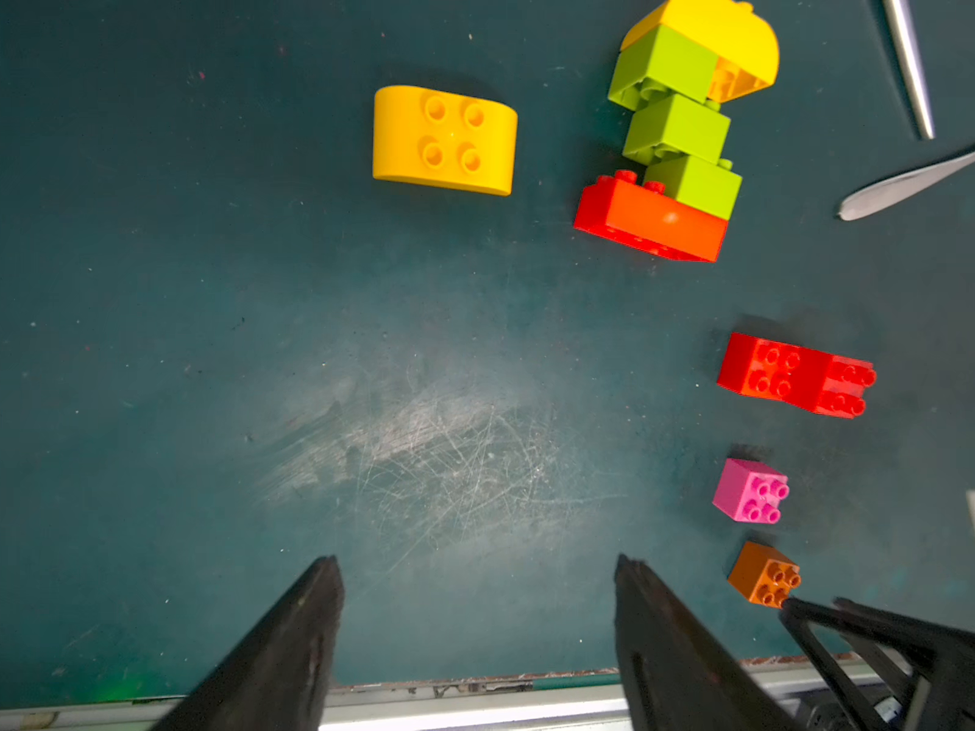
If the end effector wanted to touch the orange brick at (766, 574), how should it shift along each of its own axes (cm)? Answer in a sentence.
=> In the gripper's own frame, the offset from the fingertips to the orange brick at (766, 574) is 19.4 cm right, 16.5 cm down and 12.3 cm forward.
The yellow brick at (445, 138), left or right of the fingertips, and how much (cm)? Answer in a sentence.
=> I'd say 1.5 cm left.
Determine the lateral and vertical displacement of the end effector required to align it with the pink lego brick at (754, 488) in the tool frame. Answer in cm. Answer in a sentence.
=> The gripper should go 17.0 cm right and 9.8 cm down.
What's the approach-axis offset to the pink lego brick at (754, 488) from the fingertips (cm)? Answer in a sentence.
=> That'd be 13.0 cm.
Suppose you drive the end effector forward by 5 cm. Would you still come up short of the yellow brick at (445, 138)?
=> yes
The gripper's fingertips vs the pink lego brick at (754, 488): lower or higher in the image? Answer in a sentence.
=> In the image, the gripper's fingertips appear lower than the pink lego brick at (754, 488).
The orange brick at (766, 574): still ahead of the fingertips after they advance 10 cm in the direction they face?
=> yes
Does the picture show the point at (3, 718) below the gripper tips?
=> Yes.
